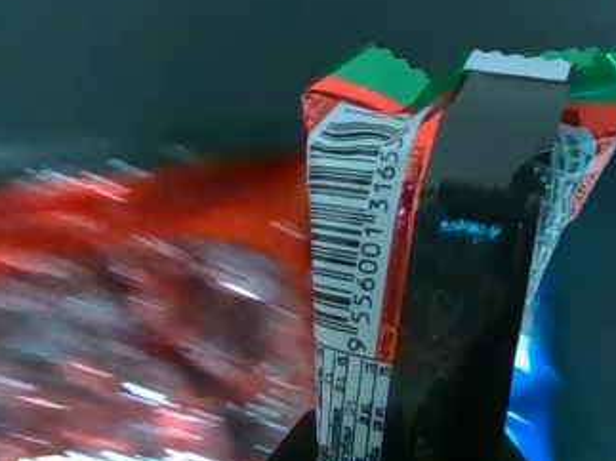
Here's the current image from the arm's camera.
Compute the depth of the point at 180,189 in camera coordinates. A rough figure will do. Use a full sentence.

From where the picture was taken, the point at 180,189 is about 15 centimeters away.

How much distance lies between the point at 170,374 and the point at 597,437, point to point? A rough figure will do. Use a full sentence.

Going straight from the point at 170,374 to the point at 597,437 covers 20 centimeters.

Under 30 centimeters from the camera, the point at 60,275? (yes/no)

yes

